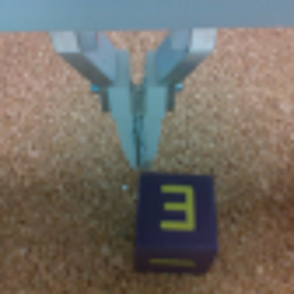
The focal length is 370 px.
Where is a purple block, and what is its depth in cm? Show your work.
Location: (176, 225)
Edges: (138, 222), (215, 222)
Span in pixels = 215 - 138 = 77 px
True span ≈ 3.2 cm
Depth = focal length · true span / span in pixels = 370 · 3.2 / 77 = 15.4 cm
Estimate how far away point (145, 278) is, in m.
0.17
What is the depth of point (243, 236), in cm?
18.8
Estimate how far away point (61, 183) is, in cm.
20.3
